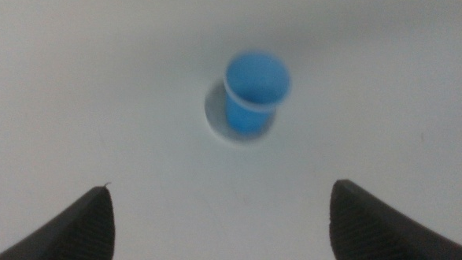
**The cup near (256, 91): left or right of the hand?**
right

**How far should the end effector advance along its axis to be level with the cup near (256, 91), in cm?**
28.7

